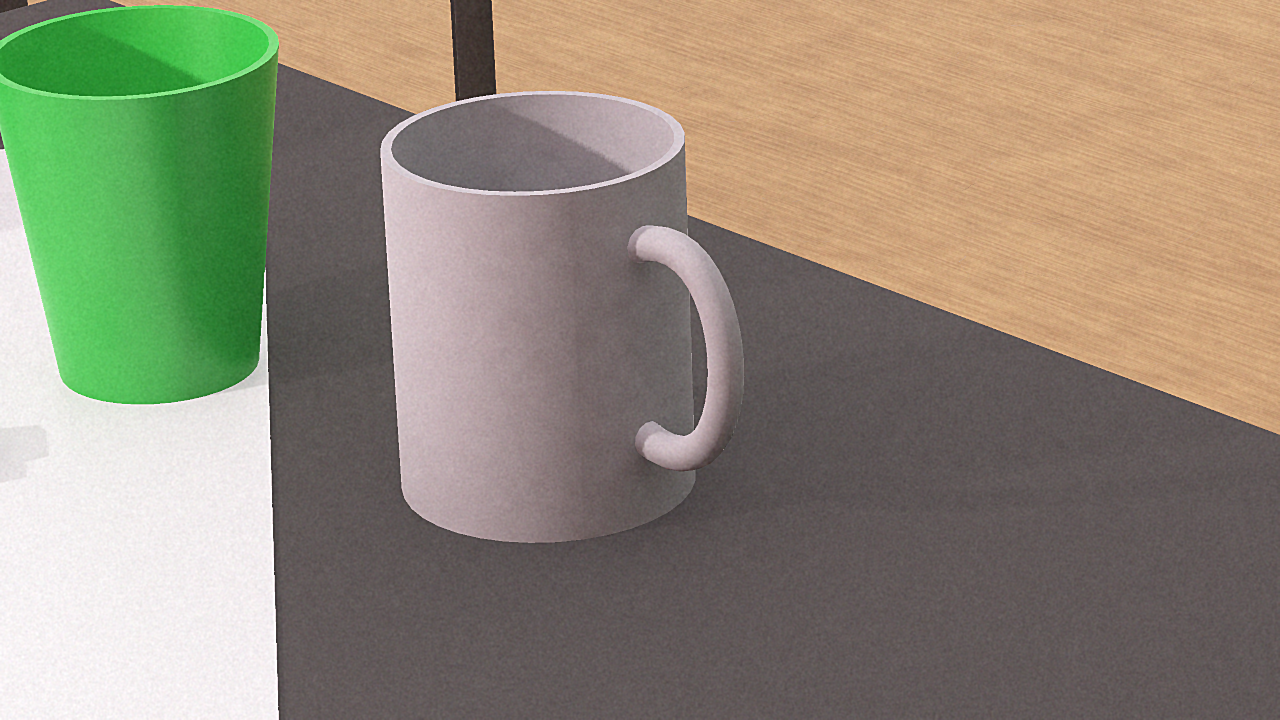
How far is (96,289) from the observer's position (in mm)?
1224

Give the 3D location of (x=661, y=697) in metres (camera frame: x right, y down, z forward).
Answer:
(0.006, 0.088, 1.056)

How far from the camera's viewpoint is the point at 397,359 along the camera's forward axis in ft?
3.789

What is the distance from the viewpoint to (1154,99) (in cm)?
396.8

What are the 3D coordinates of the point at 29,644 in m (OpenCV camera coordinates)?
(-0.164, 0.077, 1.095)

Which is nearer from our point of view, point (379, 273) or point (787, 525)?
point (787, 525)

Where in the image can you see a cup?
(145, 192)

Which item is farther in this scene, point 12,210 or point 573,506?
point 12,210

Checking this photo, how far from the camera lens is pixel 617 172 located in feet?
3.874

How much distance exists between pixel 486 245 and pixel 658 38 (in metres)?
3.096

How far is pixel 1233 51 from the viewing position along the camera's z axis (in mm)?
4091

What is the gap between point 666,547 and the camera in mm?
1139

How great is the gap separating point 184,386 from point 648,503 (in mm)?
170

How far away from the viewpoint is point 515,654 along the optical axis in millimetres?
1081

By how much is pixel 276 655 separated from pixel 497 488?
0.090 meters

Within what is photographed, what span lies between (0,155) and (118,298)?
24.6 centimetres

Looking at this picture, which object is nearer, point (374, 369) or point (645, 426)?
point (645, 426)

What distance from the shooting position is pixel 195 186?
1.210 meters
